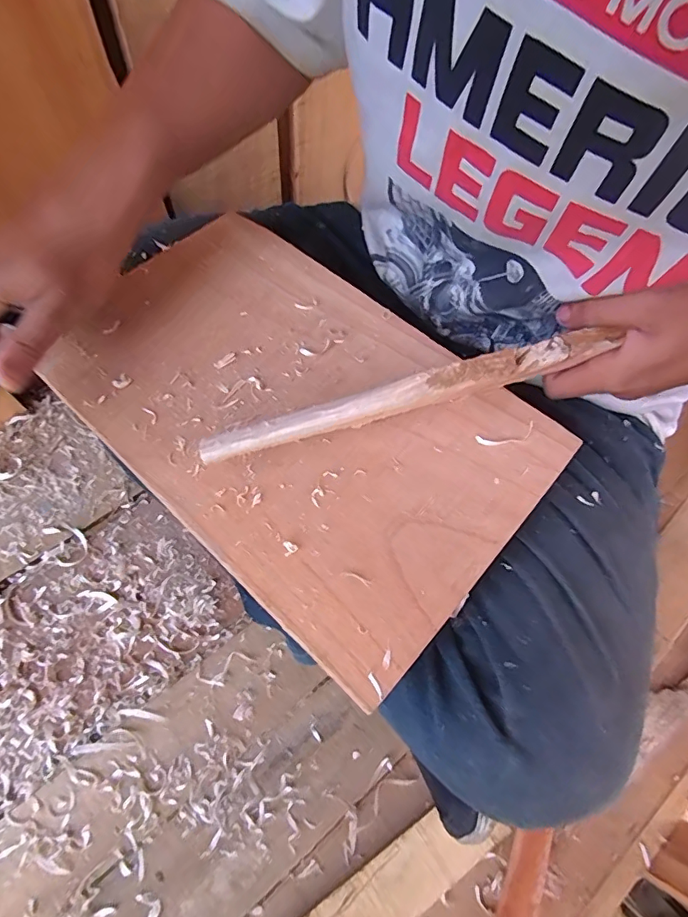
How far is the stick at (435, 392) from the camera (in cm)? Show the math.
Edge pixels: (198, 453), (622, 334)
Actual span ≈ 24.7 cm
Span in the image = √((622 − 198)² + (453 − 334)²) = 440 px
Focal length ≈ 490 px
Depth = focal length × actual span ÷ span in the image = 490 × 24.7 ÷ 440 = 27.5 cm
